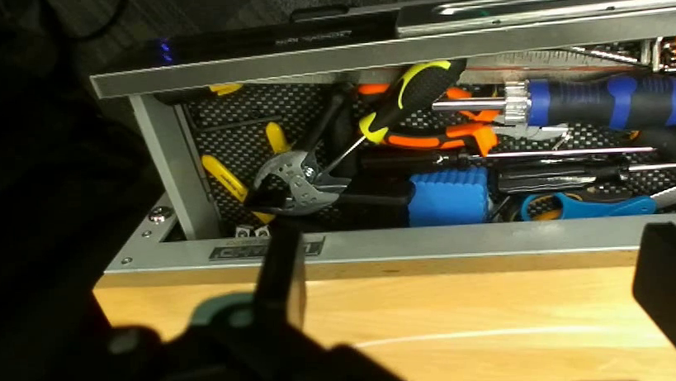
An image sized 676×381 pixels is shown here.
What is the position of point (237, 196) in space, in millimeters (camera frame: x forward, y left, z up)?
(583, 94, -6)

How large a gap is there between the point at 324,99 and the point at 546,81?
0.182 meters

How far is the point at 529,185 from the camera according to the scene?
1.638ft

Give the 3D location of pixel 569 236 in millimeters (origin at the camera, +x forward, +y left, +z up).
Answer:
(467, -183, -37)

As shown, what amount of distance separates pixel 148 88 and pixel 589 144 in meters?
0.356

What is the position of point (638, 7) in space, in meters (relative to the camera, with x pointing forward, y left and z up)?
(0.410, -0.206, 0.126)

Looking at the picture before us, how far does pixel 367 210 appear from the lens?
21.37 inches

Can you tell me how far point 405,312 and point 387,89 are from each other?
0.184m

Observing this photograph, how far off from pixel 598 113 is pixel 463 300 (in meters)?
0.180

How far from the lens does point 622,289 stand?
0.445 metres

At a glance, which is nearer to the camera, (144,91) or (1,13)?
(144,91)

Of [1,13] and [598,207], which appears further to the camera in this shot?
[1,13]

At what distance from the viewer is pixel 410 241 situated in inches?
19.48

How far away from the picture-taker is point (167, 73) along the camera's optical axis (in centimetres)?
47.0

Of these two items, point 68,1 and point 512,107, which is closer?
point 512,107

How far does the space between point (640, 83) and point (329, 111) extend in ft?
0.792

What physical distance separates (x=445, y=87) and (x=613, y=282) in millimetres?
196

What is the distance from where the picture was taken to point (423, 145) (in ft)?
1.667

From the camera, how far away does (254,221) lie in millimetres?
601

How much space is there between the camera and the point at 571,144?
497 millimetres

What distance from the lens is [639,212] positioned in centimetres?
49.8
